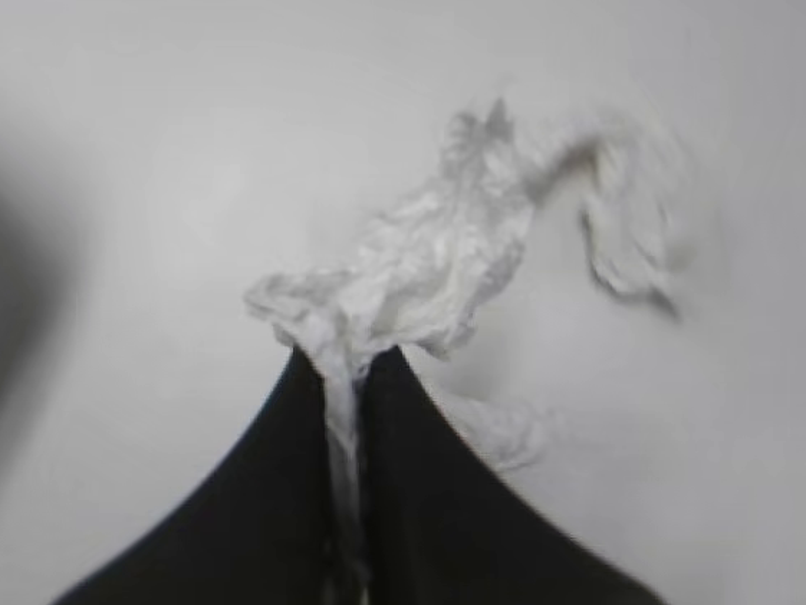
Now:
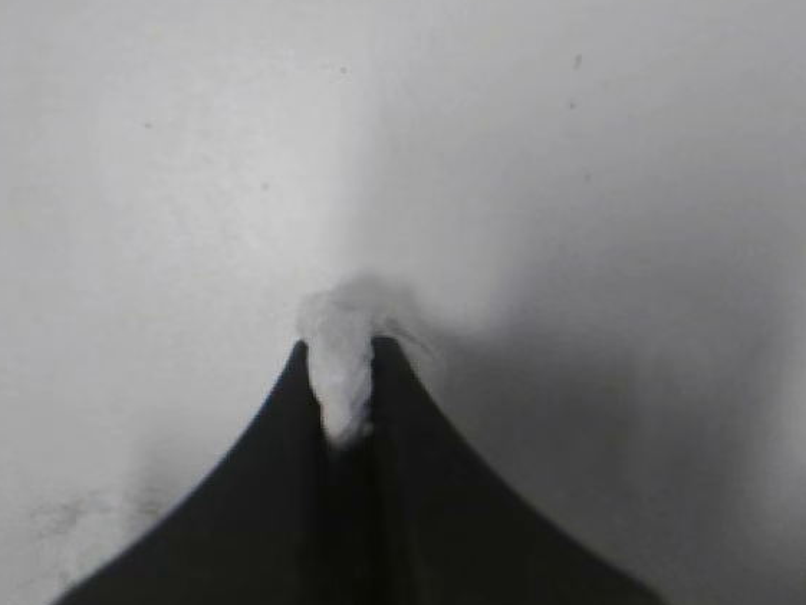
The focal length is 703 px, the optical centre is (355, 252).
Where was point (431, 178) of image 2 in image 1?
[660, 102]
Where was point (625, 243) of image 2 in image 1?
[749, 154]
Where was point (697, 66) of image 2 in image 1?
[791, 84]
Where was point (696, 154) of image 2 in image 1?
[786, 122]
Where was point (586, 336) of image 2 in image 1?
[724, 195]
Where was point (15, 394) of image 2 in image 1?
[418, 154]
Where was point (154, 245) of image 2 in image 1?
[513, 99]
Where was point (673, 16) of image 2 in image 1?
[782, 60]
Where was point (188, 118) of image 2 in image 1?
[547, 46]
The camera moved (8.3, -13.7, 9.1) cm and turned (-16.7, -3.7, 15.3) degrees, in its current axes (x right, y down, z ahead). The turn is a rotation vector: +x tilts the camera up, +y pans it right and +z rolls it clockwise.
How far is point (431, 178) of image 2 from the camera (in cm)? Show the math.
Match in image 1: (660, 102)
Lens distortion: small
With the camera's turn undone = (660, 102) rotated by (16.7, 3.7, -15.3) degrees = (672, -241)
Disparity in y = -241 - 178 = -419 px
Pixels from centre = -241 - 252 = -493 px
Depth = (focal length * move down - pixels from centre * move ahead) / disparity = (703 * (-13.7) - (-493) * 9.1) / (-419) = (-9631.1 - (-4486.3)) / (-419) = -5144.8 / (-419) = 12.3 cm
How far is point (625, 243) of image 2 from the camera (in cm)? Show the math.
Match in image 1: (749, 154)
Lens distortion: small
With the camera's turn undone = (749, 154) rotated by (16.7, 3.7, -15.3) degrees = (785, -206)
Disparity in y = -206 - 243 = -449 px
Pixels from centre = -206 - 252 = -458 px
Depth = (focal length * move down - pixels from centre * move ahead) / disparity = (703 * (-13.7) - (-458) * 9.1) / (-449) = (-9631.1 - (-4167.8)) / (-449) = -5463.3 / (-449) = 12.2 cm
